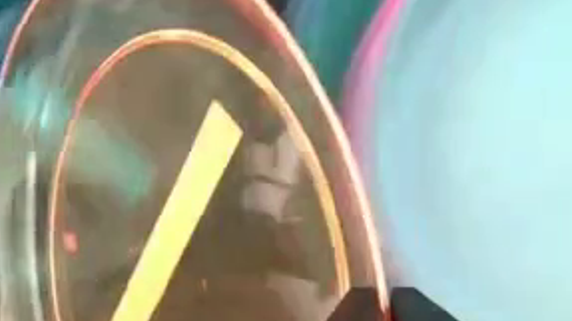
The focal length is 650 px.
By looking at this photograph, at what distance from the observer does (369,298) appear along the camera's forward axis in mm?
96

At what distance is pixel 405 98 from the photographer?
0.802 ft

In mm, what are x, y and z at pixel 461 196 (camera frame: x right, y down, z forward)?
(63, 13, 231)

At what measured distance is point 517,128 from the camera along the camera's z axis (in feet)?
0.763

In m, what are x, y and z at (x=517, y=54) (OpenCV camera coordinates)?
(0.085, -0.039, 0.239)

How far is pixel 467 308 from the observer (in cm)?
21.9

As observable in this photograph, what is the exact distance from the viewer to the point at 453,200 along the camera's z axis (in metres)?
0.231

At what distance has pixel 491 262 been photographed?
0.222 m

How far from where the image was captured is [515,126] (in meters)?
0.233

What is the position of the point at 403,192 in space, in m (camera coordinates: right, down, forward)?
(0.043, 0.012, 0.236)

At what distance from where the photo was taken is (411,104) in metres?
0.244

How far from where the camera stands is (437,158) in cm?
23.7
